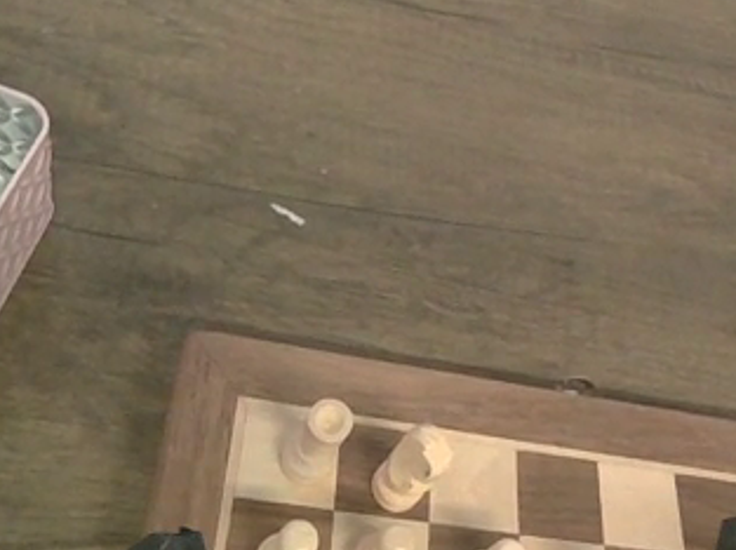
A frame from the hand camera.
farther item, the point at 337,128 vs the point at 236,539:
the point at 337,128
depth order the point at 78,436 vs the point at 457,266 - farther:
the point at 457,266
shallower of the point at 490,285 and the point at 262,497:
the point at 262,497
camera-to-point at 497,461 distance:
31.1cm
